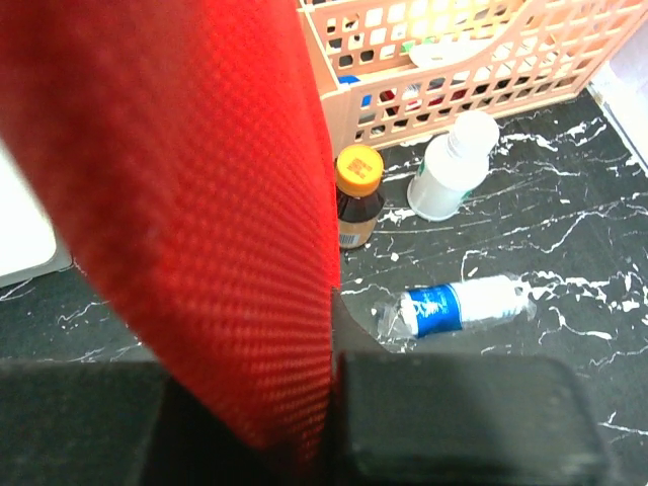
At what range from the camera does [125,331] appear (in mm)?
296

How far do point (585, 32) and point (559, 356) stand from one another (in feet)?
0.82

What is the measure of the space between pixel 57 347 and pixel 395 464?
1.099 ft

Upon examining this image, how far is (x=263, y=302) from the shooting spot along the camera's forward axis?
58mm

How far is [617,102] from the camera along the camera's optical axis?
1.294ft

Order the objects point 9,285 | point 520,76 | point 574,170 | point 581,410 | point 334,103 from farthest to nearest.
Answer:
point 574,170 > point 520,76 > point 9,285 > point 334,103 > point 581,410

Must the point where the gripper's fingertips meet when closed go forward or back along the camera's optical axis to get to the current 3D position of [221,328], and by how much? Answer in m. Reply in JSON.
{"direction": "back", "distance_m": 0.103}

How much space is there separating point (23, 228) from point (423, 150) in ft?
1.13

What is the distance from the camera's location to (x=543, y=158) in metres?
0.37

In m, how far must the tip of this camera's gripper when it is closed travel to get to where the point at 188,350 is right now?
0.11

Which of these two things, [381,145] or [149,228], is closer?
[149,228]

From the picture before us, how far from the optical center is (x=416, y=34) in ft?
1.18

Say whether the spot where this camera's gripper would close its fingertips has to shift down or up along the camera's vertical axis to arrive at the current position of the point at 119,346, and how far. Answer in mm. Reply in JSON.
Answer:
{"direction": "down", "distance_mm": 57}

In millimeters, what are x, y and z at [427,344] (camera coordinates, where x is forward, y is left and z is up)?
(302, -78, -74)

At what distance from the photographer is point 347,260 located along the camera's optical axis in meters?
0.32

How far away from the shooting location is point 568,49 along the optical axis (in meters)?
0.32

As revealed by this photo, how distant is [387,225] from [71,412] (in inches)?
12.41

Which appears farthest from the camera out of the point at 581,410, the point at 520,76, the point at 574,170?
the point at 574,170

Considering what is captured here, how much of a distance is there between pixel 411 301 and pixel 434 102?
18.0 centimetres

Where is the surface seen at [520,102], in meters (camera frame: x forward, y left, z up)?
(0.372, -0.185, 0.136)

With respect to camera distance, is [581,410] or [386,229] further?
[386,229]

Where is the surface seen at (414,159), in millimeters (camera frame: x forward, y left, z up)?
(360, -81, 79)

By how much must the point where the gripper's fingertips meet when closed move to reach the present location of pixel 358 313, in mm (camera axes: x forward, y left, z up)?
(159, -34, -35)

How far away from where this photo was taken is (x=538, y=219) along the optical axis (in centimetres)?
34.4

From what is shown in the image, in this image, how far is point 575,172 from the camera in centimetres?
36.3

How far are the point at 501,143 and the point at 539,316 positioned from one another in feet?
0.53

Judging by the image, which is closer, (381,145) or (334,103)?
(334,103)
